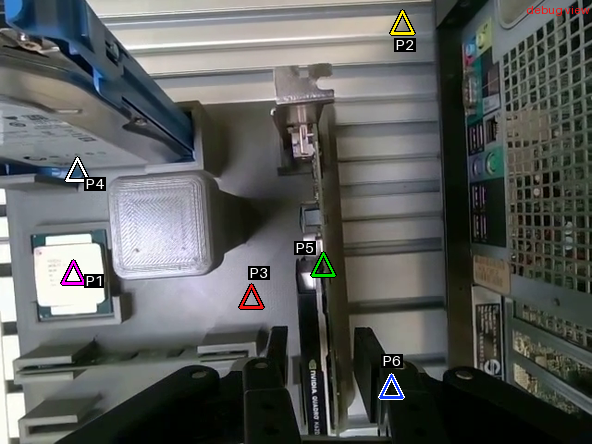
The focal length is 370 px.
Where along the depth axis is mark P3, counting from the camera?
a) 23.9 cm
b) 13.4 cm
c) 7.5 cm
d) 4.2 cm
a) 23.9 cm
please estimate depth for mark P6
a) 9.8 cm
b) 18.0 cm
a) 9.8 cm
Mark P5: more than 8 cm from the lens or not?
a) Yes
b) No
a) Yes
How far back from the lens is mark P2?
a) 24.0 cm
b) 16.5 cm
a) 24.0 cm
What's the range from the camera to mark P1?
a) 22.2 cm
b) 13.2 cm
a) 22.2 cm
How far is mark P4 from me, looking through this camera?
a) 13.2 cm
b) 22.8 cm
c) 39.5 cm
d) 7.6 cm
b) 22.8 cm
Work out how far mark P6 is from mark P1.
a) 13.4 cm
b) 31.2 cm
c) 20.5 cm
c) 20.5 cm
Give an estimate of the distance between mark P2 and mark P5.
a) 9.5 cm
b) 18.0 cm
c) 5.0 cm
b) 18.0 cm
